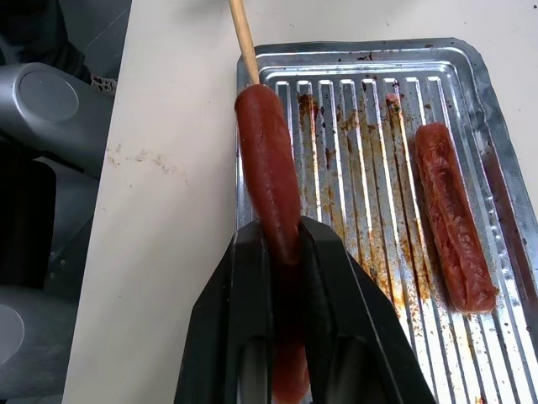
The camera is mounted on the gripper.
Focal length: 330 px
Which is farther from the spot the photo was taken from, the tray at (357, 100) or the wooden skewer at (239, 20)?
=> I think the tray.
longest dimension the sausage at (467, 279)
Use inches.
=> It's about 3.7 in long.
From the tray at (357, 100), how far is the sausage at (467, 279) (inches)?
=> Straight line: 4.4 in.
